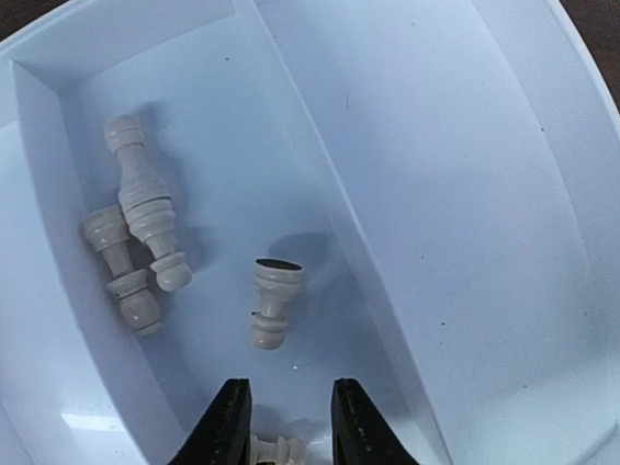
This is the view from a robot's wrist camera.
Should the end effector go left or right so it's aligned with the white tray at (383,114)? Right
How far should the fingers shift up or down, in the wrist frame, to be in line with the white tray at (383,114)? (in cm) 6.3 cm up
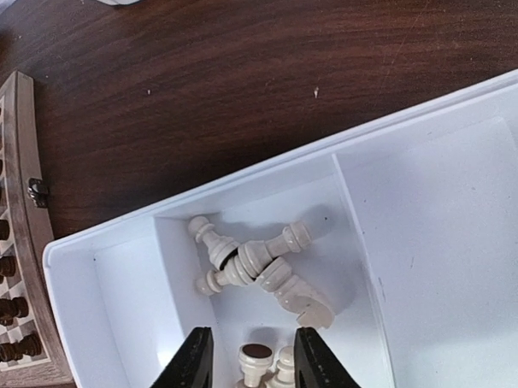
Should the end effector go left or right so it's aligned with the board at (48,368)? Left
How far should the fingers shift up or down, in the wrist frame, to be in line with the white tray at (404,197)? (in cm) 3.4 cm up
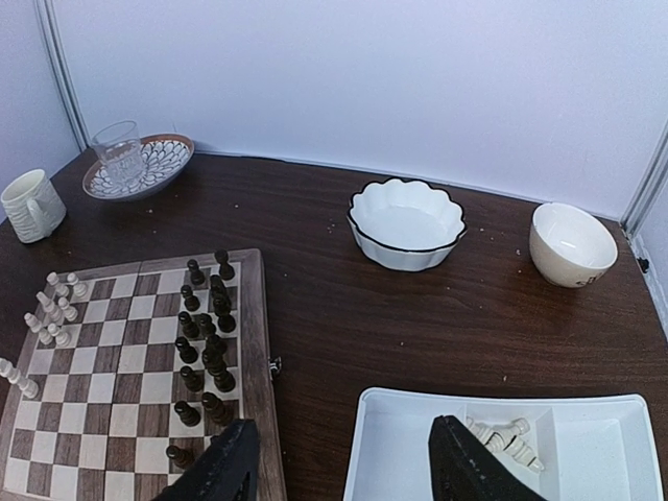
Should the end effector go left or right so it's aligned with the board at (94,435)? Left
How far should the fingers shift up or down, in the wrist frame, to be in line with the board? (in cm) 14.5 cm down
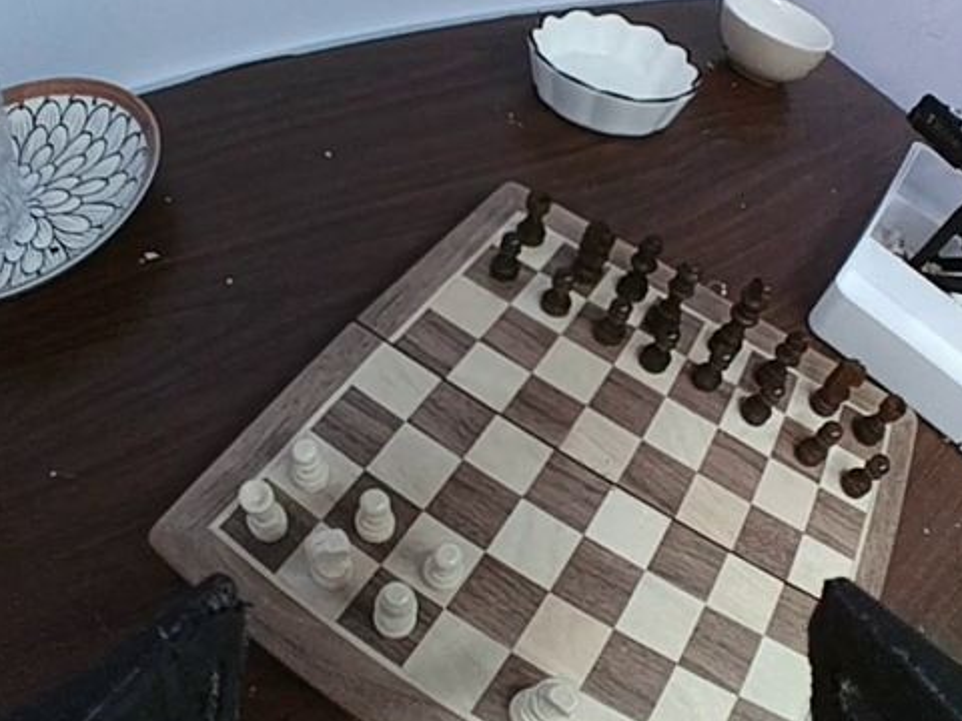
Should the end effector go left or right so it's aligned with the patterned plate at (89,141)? Left
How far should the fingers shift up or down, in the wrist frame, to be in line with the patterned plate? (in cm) 1.1 cm up
